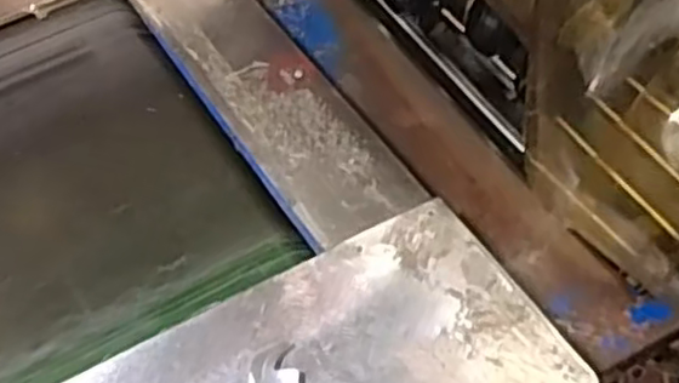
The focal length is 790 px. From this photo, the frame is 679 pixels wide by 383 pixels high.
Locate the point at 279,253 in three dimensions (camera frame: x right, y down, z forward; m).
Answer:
(-0.063, 0.062, 0.789)

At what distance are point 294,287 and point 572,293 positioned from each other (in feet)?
1.00

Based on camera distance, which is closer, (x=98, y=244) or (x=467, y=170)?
(x=98, y=244)

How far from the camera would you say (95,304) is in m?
0.74

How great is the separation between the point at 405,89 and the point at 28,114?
0.46m

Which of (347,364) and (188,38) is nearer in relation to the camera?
(347,364)

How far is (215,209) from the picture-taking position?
799mm

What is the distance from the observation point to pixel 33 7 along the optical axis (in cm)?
93.4

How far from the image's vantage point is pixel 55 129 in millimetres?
841

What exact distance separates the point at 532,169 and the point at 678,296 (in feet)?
0.61

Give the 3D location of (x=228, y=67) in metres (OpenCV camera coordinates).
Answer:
(-0.131, -0.144, 0.906)

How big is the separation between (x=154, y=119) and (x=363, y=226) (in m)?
0.26

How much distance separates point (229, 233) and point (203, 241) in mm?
28

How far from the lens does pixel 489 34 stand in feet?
3.45

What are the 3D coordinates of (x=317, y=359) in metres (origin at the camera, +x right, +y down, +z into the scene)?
(-0.024, 0.148, 0.712)

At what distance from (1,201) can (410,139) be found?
47.1 centimetres

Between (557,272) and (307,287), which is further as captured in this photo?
(557,272)

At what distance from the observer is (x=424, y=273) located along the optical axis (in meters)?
0.77

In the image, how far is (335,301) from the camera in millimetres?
741

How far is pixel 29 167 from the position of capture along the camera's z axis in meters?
0.81

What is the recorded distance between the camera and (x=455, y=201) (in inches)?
36.25
